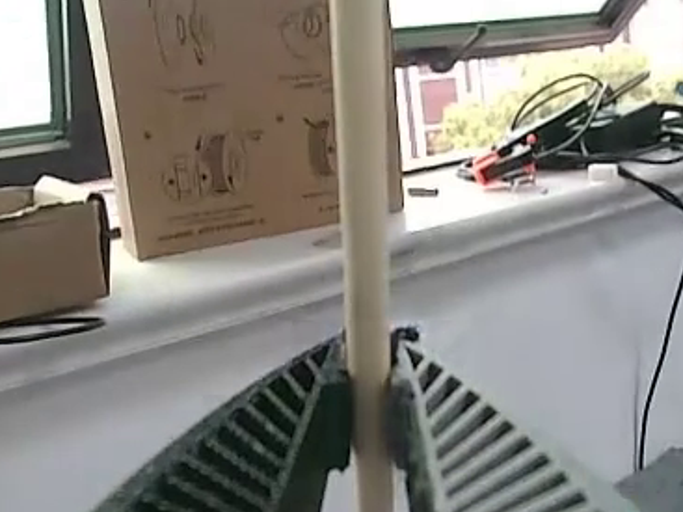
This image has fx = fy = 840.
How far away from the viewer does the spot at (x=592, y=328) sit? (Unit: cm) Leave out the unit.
66.8
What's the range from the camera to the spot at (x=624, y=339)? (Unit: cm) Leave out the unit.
69.1
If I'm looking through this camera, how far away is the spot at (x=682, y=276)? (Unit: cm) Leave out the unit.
71.2
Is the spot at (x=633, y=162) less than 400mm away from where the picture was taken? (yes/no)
no
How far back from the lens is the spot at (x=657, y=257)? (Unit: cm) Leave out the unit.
69.1
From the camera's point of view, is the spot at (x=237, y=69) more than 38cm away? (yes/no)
yes
